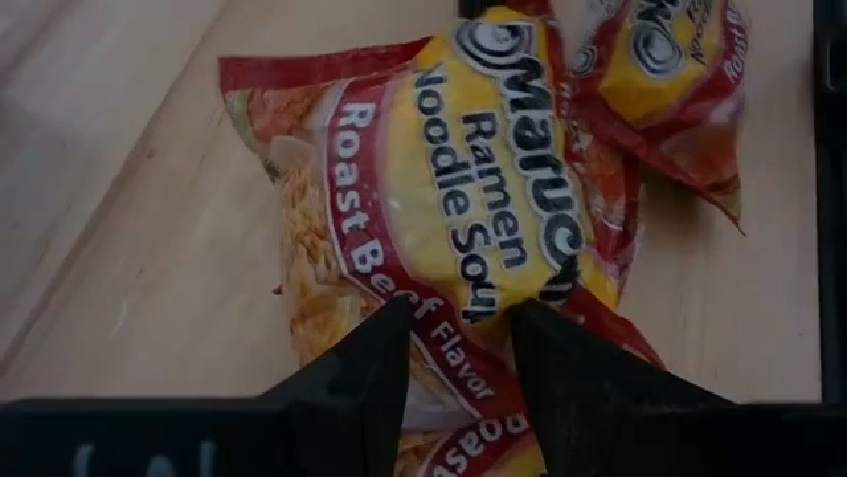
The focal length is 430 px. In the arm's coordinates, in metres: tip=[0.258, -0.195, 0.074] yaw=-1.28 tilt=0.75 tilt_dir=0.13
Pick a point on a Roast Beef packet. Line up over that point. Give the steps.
Roast Beef packet: at (450, 186)
Going straight down, the gripper lands at: (466, 317)
Error right in the picture: about -0.008 m
Error up in the picture: about 0.023 m
Picture right, in the arm's axes = (cos(yaw), sin(yaw)) = (cos(-1.28), sin(-1.28)) = (0.287, -0.958)
Picture up, in the arm's axes = (-sin(yaw), cos(yaw)) = (0.958, 0.287)
Move = error right * picture right + error up * picture up = -0.008 * (0.287, -0.958) + 0.023 * (0.958, 0.287) = (0.020, 0.014) m
New position = tip + move = (0.258, -0.195) + (0.020, 0.014) = (0.278, -0.181) m
Length of the move = sqrt(0.020^2 + 0.014^2) = 0.024 m
Already lined up (within 0.02 m)? 0.024 >= 0.02, so no
